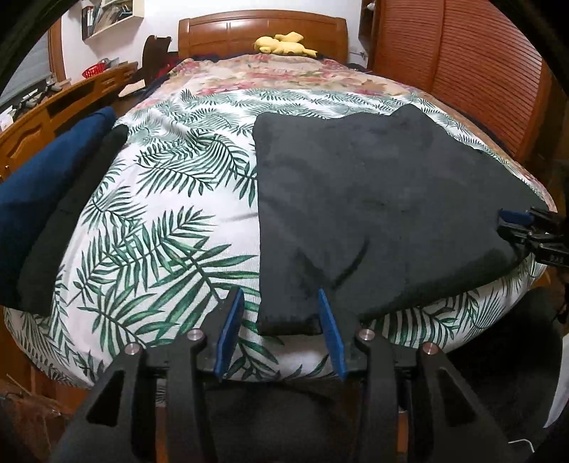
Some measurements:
<question>I want the depth gap: how far behind the spot at pixel [340, 277] is the spot at pixel [230, 270] in mm?</question>
<answer>20mm</answer>
<question>In terms of depth, which comes first from the camera: the spot at pixel [181, 239] or the spot at pixel [359, 371]?</question>
<answer>the spot at pixel [359, 371]</answer>
<question>Now determine: the spot at pixel [217, 291] or the spot at pixel [211, 81], which is farther from the camera?</question>
<answer>the spot at pixel [211, 81]</answer>
<question>Given 230mm, is the spot at pixel [425, 232] nearer the camera than that?</question>
<answer>yep</answer>
<question>what is distance between the spot at pixel [230, 270] and the spot at pixel [181, 239]
Use mm.</question>
<answer>53mm</answer>
